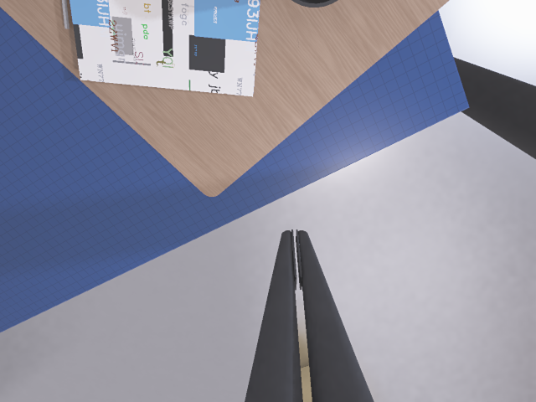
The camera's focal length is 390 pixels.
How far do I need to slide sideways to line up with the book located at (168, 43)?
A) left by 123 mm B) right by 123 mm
A)

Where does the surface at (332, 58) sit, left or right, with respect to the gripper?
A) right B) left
A)

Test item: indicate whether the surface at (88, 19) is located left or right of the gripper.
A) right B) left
B)

